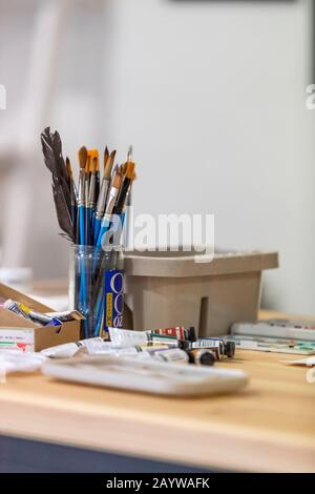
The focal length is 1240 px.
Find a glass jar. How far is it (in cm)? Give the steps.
Location: (91, 284)
Edge pixels: (89, 336), (93, 246)
Span in the image = sqrt((93 - 89)^2 + (336 - 246)^2) = 90 px
True span: about 11.4 cm
Distance = focal length * true span / span in the image = 1240 * 11.4 / 90 = 157.1 cm
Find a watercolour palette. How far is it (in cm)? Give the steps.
Location: (147, 375)
Edge pixels: (42, 367), (246, 384)
Span in the image = sqrt((246 - 42)^2 + (384 - 367)^2) = 205 px
True span: about 21.2 cm
Distance = focal length * true span / span in the image = 1240 * 21.2 / 205 = 128.2 cm
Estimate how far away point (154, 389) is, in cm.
125.4
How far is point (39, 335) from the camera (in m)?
1.467
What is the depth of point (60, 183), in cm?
155.8
